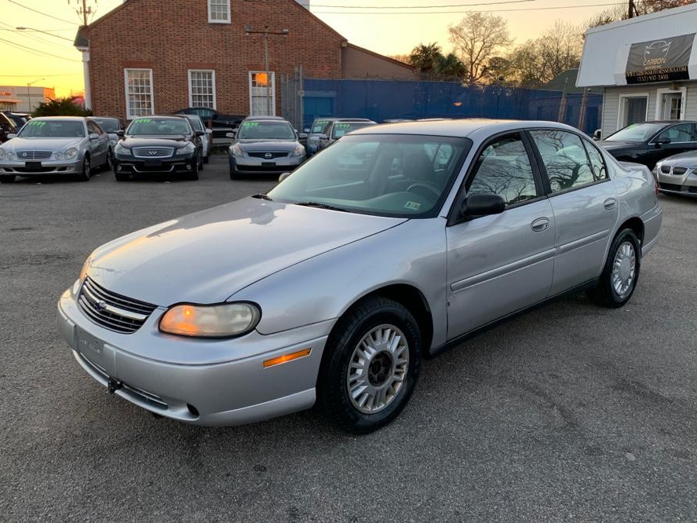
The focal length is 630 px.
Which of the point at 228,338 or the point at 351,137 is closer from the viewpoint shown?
the point at 228,338

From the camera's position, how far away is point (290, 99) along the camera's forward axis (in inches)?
1151

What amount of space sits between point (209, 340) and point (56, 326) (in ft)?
8.62

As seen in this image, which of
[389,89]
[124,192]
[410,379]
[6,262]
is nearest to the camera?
[410,379]

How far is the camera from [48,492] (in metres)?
2.74

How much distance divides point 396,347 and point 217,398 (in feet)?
3.27

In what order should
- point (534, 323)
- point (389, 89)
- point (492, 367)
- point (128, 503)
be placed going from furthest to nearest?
1. point (389, 89)
2. point (534, 323)
3. point (492, 367)
4. point (128, 503)

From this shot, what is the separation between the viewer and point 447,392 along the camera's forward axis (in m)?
3.71

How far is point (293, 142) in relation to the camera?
15519mm

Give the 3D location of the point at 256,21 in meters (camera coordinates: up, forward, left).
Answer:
(11.73, 31.14, 4.50)

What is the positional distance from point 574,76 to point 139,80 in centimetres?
2394

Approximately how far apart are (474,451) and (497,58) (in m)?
56.5

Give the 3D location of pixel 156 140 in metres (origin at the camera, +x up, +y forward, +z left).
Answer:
(2.76, 14.63, 4.39)

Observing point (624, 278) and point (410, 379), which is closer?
point (410, 379)

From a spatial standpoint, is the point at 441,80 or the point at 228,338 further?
the point at 441,80

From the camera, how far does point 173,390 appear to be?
273cm

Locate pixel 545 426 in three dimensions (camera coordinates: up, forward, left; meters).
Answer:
(-0.86, 3.29, -1.03)

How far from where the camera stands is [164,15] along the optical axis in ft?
100

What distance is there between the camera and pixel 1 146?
14199mm

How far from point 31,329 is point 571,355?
3.90 m

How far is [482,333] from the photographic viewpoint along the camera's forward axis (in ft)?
12.7

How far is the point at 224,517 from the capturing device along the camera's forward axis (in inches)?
102

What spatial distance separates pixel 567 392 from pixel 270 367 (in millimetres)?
1899
